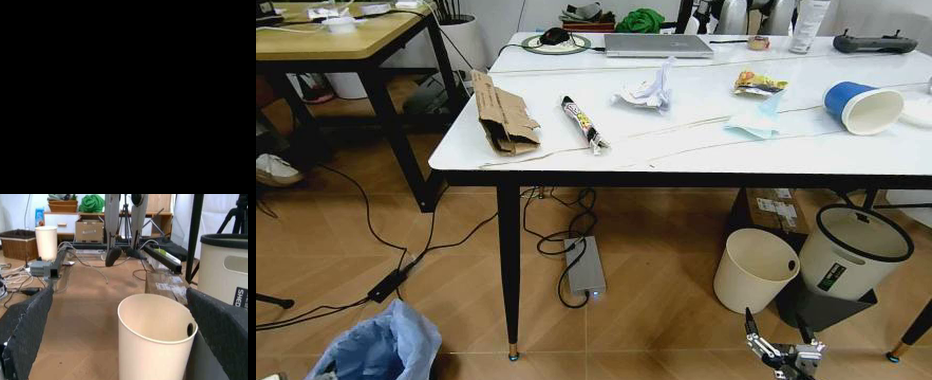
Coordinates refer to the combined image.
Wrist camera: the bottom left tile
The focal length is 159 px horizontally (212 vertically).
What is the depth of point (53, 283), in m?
1.185
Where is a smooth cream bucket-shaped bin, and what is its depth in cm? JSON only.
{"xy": [155, 342], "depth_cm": 37.7}
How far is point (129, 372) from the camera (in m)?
0.458
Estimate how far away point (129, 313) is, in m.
0.561
